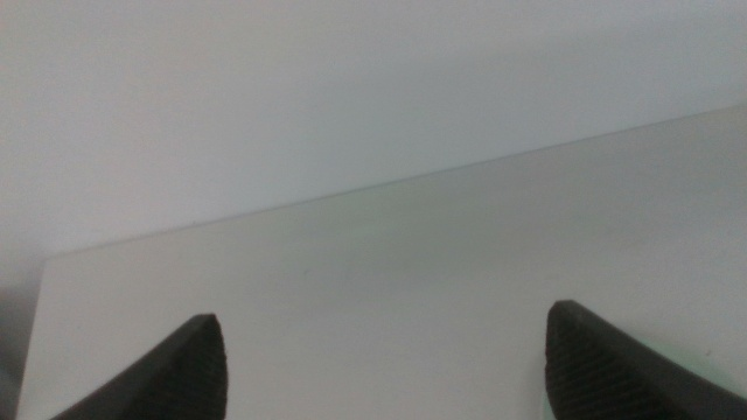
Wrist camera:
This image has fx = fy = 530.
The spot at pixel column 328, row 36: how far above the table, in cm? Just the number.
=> 22.3
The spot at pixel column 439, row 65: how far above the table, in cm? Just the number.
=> 16.8
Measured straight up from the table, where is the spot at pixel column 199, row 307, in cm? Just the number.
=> 0.0
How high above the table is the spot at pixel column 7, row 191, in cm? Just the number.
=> 10.6
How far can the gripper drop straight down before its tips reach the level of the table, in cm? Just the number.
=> 35.4
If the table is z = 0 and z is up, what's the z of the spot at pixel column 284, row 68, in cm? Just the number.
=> 19.5
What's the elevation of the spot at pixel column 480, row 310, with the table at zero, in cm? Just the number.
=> 0.0
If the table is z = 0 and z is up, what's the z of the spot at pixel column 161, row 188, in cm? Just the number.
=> 7.0
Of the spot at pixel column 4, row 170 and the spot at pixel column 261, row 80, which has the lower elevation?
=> spot at pixel column 4, row 170
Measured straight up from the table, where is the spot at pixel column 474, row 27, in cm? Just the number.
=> 20.8
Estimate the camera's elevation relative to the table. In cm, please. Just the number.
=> 45.4
